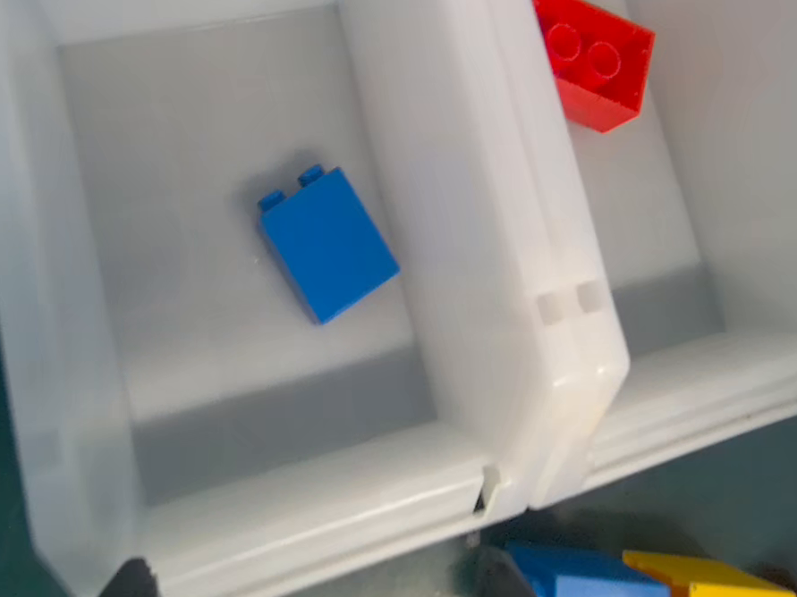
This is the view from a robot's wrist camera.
[request] Suppose a toss meant for the red lego at pixel (600, 46) hit the narrow blue lego at pixel (326, 239) instead. Did it go wide to the left or right of the target, as seen by the camera?
[reply] left
[request] Would a block dropped immediately to the image-left of the red lego at pixel (600, 46) crowd the space between the red lego at pixel (600, 46) and the narrow blue lego at pixel (326, 239)?
[reply] yes
